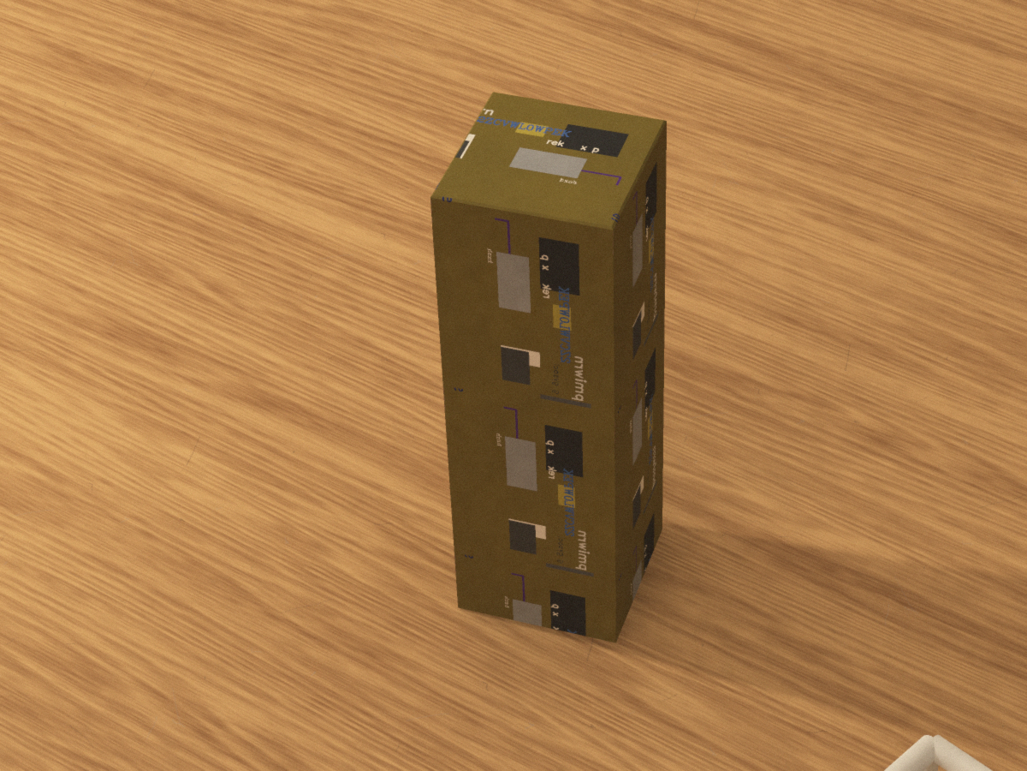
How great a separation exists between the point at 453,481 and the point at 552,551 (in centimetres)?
4.8

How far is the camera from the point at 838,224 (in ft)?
3.889

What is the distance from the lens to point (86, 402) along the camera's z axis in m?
1.105

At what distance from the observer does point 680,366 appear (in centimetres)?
111.1

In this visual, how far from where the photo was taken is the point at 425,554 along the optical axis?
1.026 metres

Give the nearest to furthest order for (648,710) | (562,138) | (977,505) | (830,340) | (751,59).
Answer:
(562,138), (648,710), (977,505), (830,340), (751,59)

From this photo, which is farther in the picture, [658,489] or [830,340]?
[830,340]

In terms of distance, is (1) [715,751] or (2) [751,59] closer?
(1) [715,751]

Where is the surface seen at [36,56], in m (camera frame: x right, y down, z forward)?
(-0.256, -0.176, 1.318)

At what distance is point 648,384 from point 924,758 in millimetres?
193

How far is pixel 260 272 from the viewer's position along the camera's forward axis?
3.845 feet

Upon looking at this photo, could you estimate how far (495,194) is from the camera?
0.863 m

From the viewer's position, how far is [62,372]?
1.122 meters

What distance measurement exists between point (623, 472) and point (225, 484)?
208 millimetres

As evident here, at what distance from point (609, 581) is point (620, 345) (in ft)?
0.375

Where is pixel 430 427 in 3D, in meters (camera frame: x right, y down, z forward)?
(-0.037, 0.019, 1.085)

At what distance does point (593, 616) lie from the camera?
0.978 m
